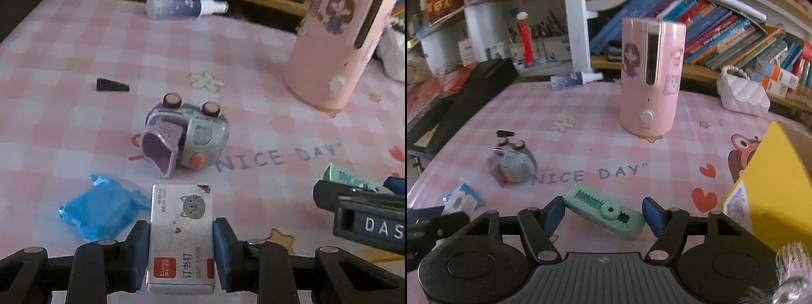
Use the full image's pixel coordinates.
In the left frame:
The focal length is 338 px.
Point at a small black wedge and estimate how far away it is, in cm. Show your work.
Location: (111, 85)
Endpoints: (96, 84), (129, 86)
Apparent span = sqrt((129 - 96)**2 + (86 - 84)**2) = 33 px
True span ~ 3.1 cm
Distance = focal length * true span / apparent span = 338 * 3.1 / 33 = 31.8 cm
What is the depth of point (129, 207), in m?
0.208
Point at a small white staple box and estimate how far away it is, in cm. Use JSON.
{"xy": [181, 236], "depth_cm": 14.3}
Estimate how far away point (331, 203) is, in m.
0.187
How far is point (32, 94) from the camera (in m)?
0.285
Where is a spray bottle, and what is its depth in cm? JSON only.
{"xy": [179, 7], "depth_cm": 42.3}
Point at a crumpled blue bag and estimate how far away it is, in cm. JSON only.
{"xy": [98, 214], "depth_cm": 19.2}
